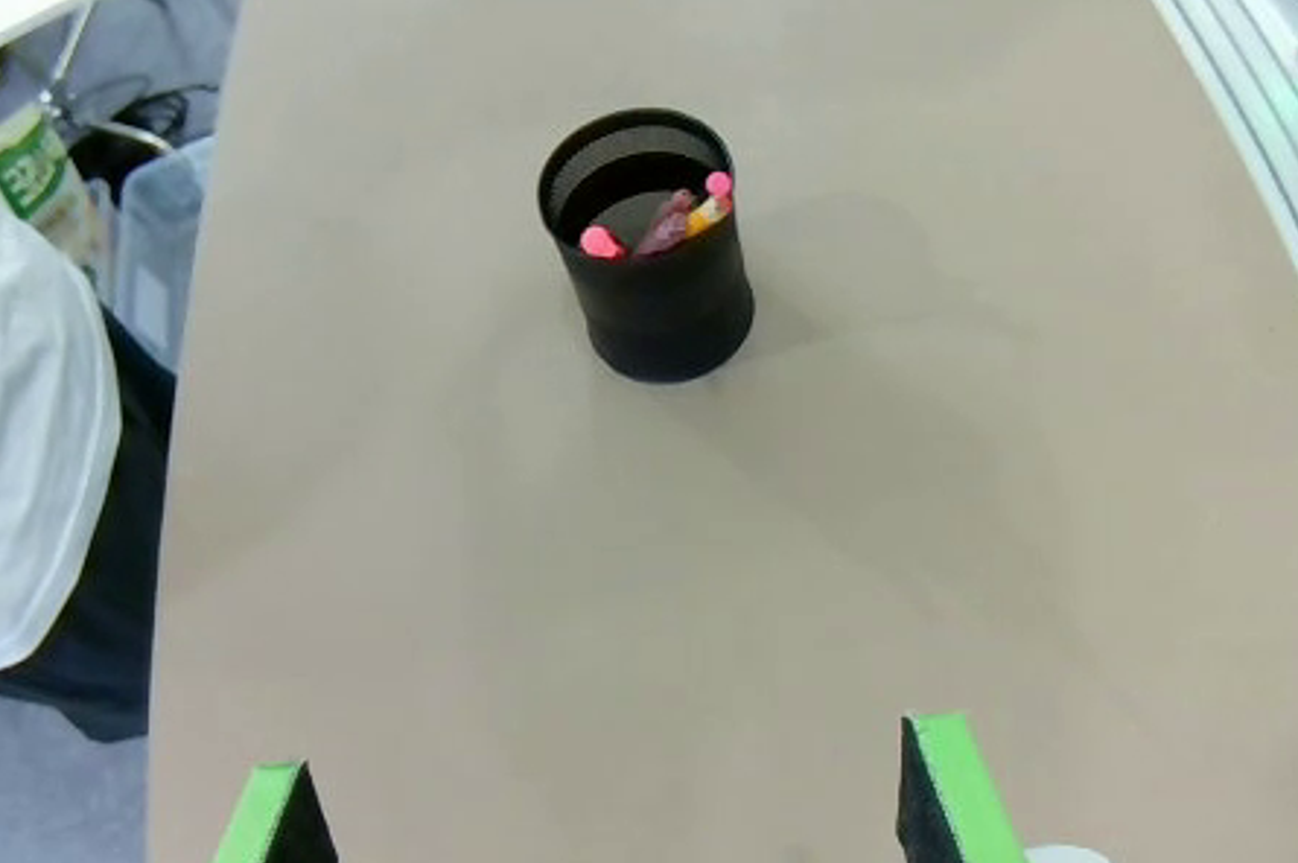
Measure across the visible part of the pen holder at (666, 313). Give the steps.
Real size ≈ 12.4 cm
Edges: (623, 112), (667, 379)
Size in pixels = √((667 − 623)² + (379 − 112)²) = 271 px
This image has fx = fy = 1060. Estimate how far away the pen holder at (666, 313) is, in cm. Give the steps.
Depth = focal length × real size ÷ size in pixels = 1060 × 12.4 ÷ 271 = 48.5 cm
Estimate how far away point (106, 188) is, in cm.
184.2
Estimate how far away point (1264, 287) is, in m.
0.448
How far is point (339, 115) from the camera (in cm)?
62.4
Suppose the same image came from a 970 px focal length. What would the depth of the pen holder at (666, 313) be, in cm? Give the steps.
Depth = focal length × real size ÷ size in pixels = 970 × 12.4 ÷ 271 = 44.4 cm
